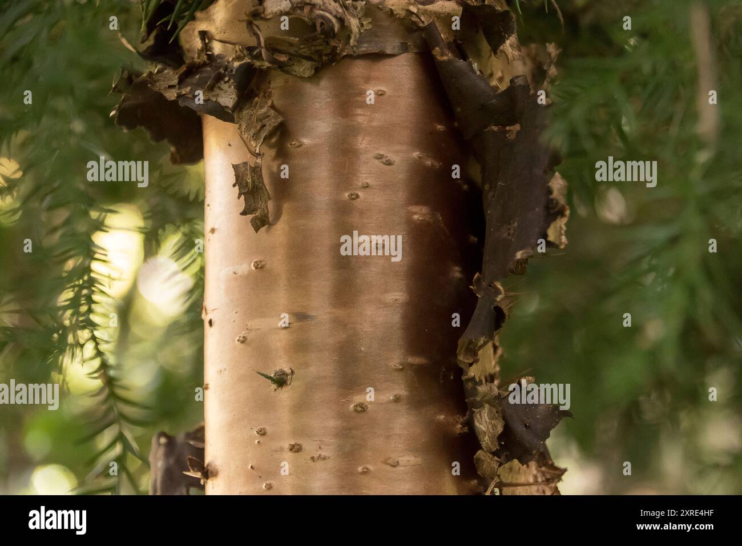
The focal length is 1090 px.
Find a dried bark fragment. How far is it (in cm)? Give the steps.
Location: (505, 231)
Opposite edges: (490, 8), (516, 484)
Apparent size = √((516 − 490)² + (484 − 8)²) = 477 px
Physical size ≈ 21.0 cm
Depth = focal length × physical size ÷ apparent size = 1090 × 21.0 ÷ 477 = 48.0 cm
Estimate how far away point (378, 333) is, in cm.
47.4
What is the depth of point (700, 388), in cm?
65.0
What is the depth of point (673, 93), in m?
0.571
